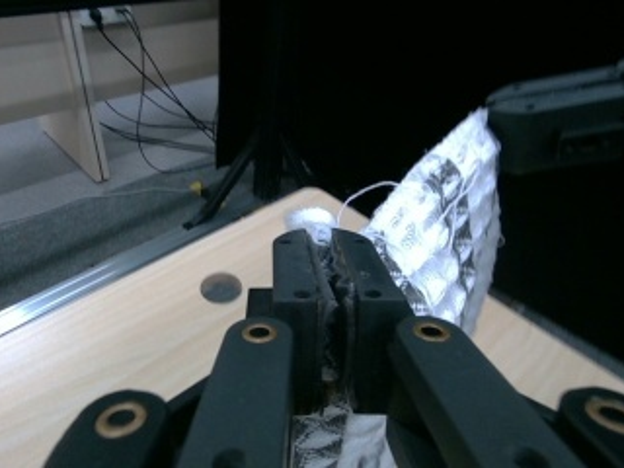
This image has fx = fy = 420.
Looking at this photo, what's the depth of pixel column 121, row 160? Use m. Leave out the unit.
1.70
Which is further off, pixel column 170, row 209 or pixel column 194, row 137?
pixel column 194, row 137
Pixel column 279, row 20 is less than 0.7 metres from camera, true?
no
Quick one: depth of pixel column 541, row 145? Use m. Leave out the unit.
0.14
I want to know how far pixel column 453, row 209 is from the camera. Use m. Leave out the unit.
0.12
distance from pixel column 453, row 209 to pixel column 121, row 160? Use m. Leave out the unit.
1.81
